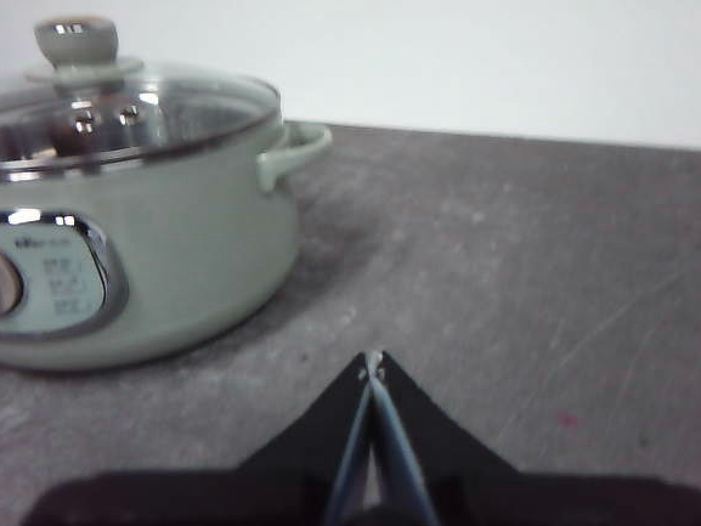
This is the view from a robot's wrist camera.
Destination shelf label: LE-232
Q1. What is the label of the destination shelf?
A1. LE-232

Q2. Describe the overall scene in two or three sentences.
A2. A pale green electric cooking pot with a clear lid sits at the left on a worn dark grey surface, with a plain white background behind it. The dark tips of a gripper reach in from the bottom of the view. The rest of the surface is mostly bare, with some scratches and a small reddish mark.

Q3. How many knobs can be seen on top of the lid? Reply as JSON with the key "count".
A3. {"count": 1}

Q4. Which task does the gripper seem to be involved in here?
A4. Unclear; it may be approaching the pot

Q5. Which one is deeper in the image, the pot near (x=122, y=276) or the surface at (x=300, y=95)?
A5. The surface at (x=300, y=95)

